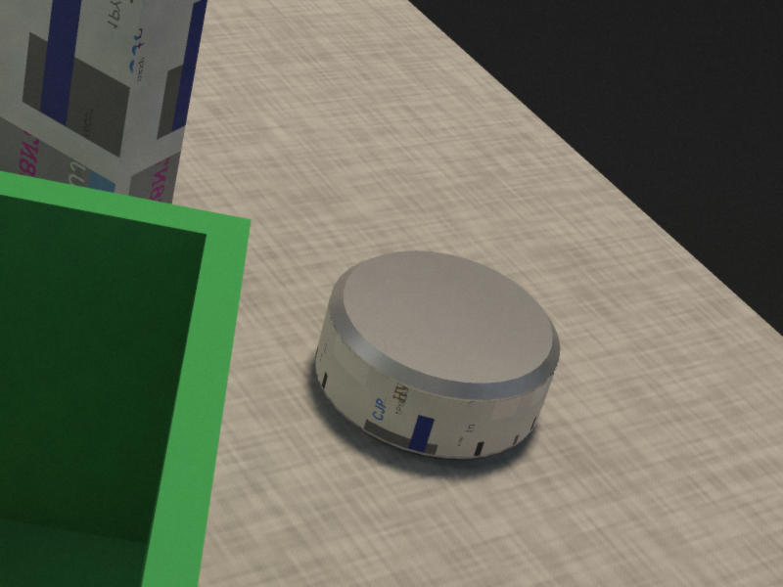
**From the can at (x=436, y=354), how far is the point at (x=359, y=282)?**
Straight line: 0.044 m.

**From the point at (x=269, y=73), how far is the point at (x=189, y=476)?**
Straight line: 0.437 m.

**From the point at (x=3, y=328), how far is the point at (x=125, y=50)?**
Straight line: 0.124 m.

